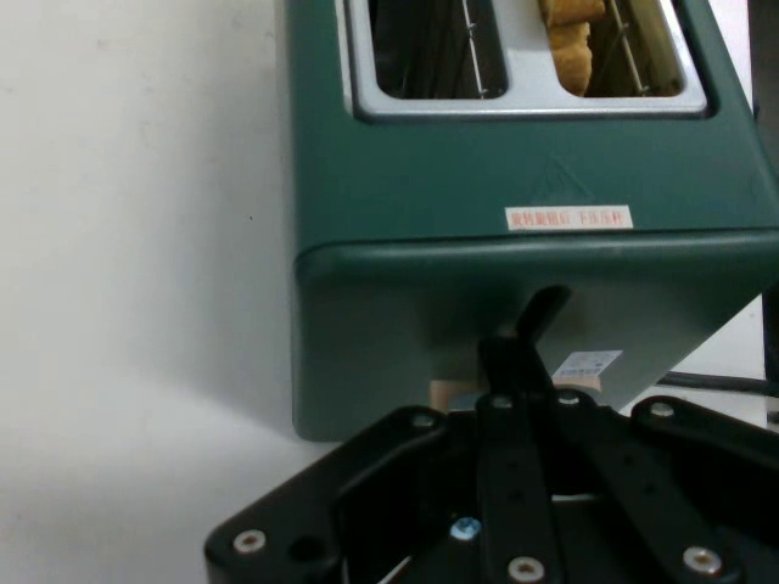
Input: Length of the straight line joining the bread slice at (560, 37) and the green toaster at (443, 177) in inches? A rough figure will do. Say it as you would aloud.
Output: two inches
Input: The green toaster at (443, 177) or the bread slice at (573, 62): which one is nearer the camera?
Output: the green toaster
